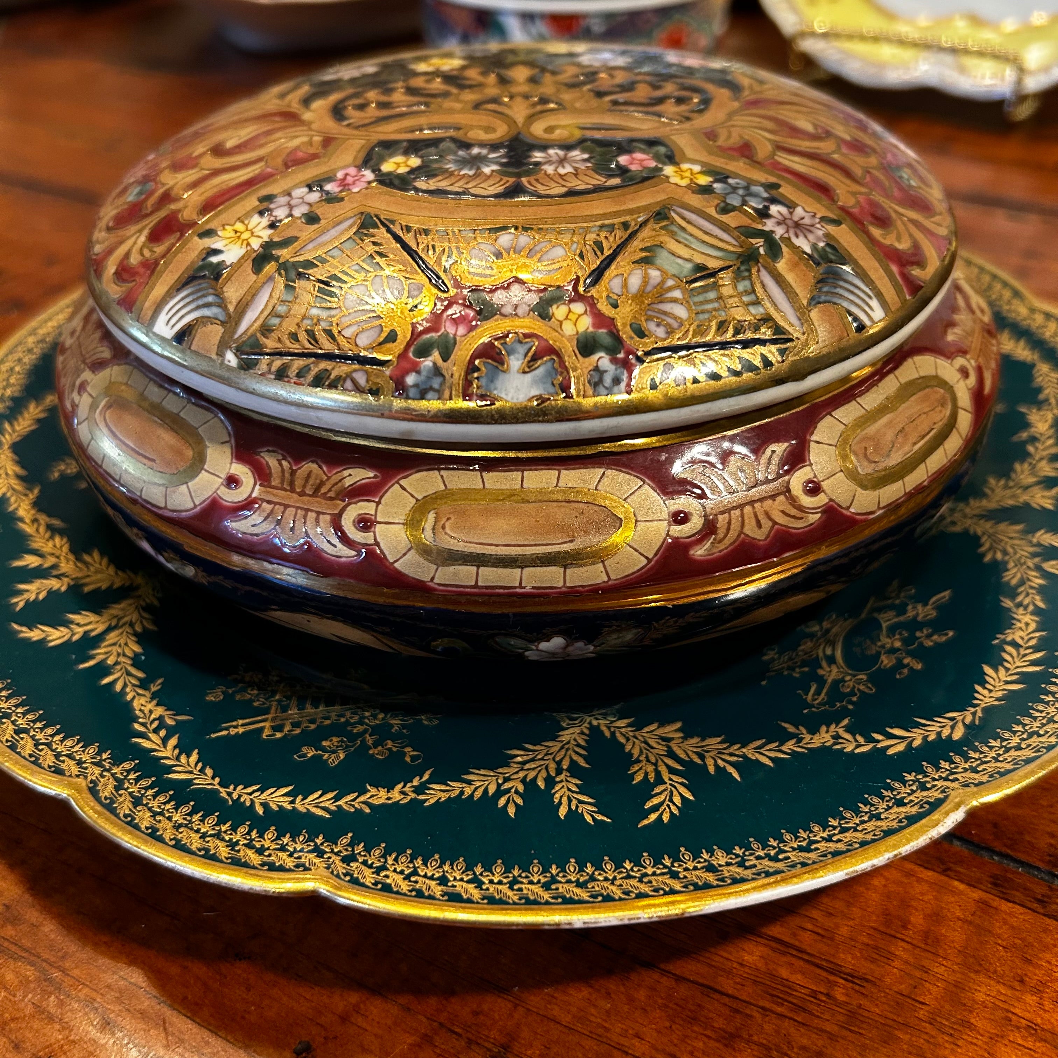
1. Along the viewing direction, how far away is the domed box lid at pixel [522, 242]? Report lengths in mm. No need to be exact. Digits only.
295
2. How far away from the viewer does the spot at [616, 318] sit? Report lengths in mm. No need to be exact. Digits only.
287
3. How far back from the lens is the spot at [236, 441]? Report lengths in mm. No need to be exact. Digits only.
299
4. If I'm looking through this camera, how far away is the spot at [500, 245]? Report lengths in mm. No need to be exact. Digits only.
295
